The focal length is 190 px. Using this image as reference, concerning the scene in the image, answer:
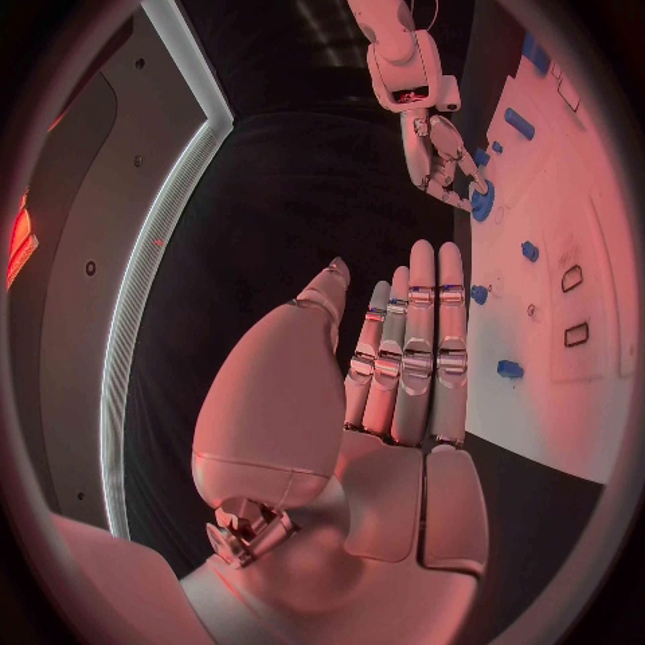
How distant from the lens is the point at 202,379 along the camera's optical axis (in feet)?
2.026

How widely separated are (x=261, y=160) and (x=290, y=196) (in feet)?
1.173

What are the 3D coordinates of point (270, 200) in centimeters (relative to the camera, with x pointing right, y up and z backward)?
(-23.8, 41.9, -70.1)

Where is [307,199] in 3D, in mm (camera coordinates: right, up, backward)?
(-76, 388, -657)

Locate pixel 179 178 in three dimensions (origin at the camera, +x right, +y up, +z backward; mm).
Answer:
(-1131, 894, -966)

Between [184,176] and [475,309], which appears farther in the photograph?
[184,176]

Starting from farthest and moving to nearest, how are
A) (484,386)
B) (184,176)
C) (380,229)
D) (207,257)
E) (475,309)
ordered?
(184,176) → (207,257) → (380,229) → (475,309) → (484,386)

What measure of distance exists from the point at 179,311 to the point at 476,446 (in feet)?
3.559

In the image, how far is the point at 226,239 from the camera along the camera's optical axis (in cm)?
72.5

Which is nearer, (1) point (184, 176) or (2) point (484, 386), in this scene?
(2) point (484, 386)

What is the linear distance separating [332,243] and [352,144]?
1.447 feet

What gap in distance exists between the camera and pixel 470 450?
0.164 metres

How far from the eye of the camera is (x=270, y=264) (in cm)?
63.5

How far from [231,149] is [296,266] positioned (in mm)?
1014

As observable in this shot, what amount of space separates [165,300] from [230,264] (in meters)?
0.525

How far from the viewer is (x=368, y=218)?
587 millimetres

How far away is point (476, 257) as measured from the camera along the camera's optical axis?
25.1 centimetres

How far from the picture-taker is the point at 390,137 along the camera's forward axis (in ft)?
2.068

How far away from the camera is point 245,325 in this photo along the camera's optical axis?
61.4 centimetres

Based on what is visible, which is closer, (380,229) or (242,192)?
(380,229)

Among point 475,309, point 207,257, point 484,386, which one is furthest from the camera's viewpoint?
point 207,257

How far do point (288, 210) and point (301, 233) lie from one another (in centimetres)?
12.1

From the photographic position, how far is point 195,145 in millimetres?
1009
